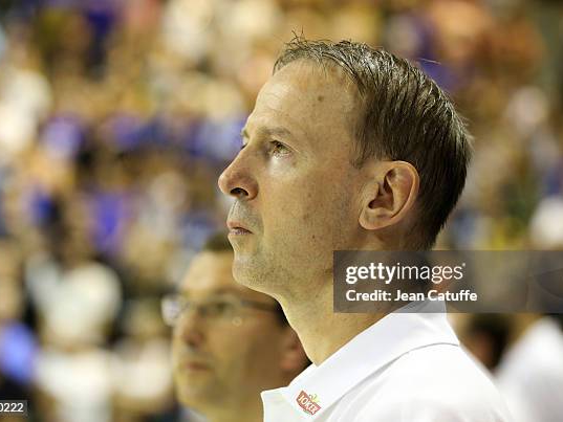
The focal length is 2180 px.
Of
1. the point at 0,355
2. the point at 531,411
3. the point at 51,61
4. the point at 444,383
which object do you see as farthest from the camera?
the point at 51,61

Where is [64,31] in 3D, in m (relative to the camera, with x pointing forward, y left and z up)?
(13.03, 1.29, 1.07)

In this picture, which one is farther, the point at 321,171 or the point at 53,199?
the point at 53,199

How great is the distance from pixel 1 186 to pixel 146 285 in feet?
3.98

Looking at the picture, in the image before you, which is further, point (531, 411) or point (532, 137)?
point (532, 137)

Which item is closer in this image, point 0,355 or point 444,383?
point 444,383

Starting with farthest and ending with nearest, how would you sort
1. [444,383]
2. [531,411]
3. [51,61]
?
1. [51,61]
2. [531,411]
3. [444,383]

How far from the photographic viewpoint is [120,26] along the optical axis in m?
13.3

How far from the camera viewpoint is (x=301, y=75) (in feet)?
7.97

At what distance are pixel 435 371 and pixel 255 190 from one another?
0.37 m

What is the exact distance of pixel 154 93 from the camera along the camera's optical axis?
12412 mm

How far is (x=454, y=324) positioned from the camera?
376cm

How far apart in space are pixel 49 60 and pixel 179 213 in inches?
98.2

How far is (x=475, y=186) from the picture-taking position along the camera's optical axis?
10385 mm

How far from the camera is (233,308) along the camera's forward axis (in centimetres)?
361

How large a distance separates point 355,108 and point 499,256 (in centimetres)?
36

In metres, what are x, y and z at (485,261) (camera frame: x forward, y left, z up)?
(2.59, -0.24, -0.06)

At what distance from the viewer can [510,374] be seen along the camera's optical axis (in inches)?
234

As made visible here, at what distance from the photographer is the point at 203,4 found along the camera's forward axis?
44.7ft

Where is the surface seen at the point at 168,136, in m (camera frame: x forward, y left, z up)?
(11.59, 0.60, 0.39)

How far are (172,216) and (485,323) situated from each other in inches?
238

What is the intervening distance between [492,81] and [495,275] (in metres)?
10.2

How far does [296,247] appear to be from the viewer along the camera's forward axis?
238 centimetres
